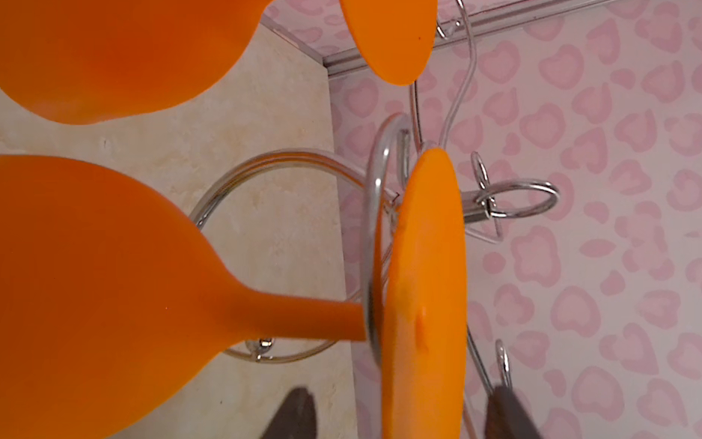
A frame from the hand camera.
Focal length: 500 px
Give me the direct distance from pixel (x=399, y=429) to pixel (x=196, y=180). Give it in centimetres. 50.7 cm
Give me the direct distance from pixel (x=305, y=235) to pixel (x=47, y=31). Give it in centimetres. 58.1 cm
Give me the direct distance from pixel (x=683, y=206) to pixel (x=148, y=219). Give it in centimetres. 79.8 cm
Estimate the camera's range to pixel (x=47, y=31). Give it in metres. 0.185 m.
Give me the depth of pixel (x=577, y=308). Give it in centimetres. It's roughly 78.0 cm from the lens.
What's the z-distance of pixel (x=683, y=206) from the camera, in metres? 0.717 m or so.
